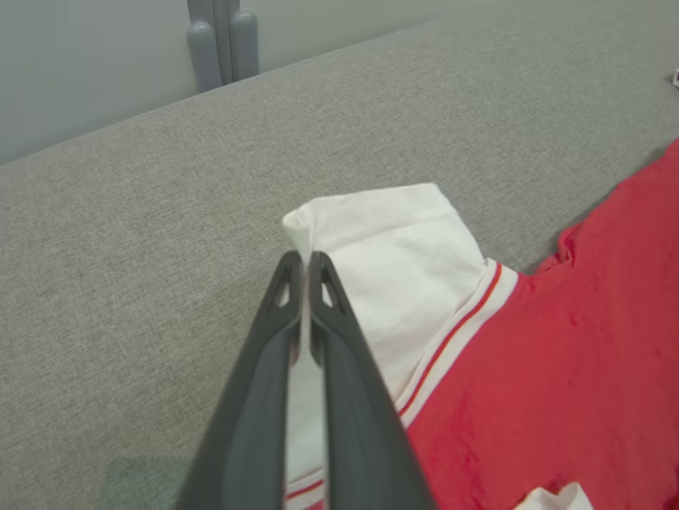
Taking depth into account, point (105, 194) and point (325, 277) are 17 centimeters apart.
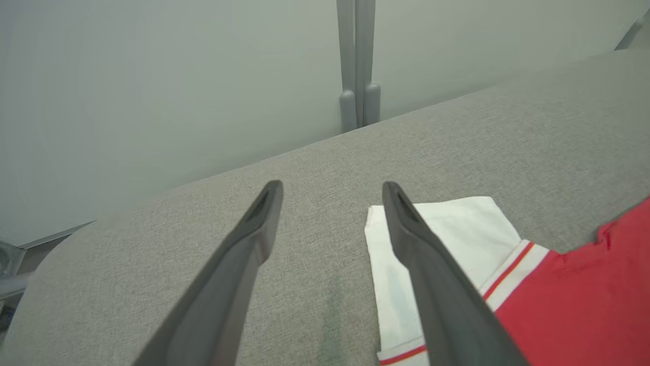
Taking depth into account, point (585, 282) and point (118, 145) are 74 centimeters apart.
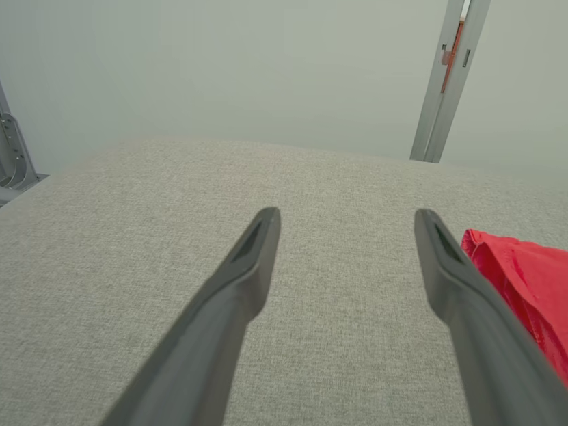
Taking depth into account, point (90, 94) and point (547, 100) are 103 centimeters apart.
